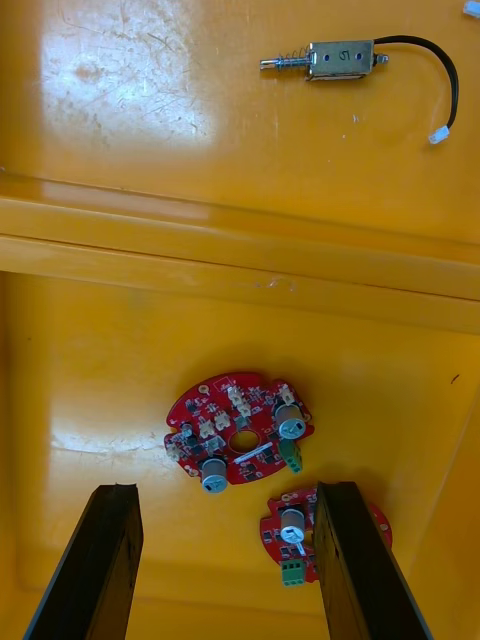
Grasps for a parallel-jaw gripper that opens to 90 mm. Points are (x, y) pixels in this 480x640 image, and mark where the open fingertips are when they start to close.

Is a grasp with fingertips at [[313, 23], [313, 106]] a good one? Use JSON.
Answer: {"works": true}

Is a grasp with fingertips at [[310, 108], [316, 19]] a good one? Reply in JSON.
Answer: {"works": true}

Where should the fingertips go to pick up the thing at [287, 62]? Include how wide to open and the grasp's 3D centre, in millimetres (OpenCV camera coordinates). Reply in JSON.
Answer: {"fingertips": [[312, 106], [315, 23]], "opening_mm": 37, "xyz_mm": [41, -121, 193]}

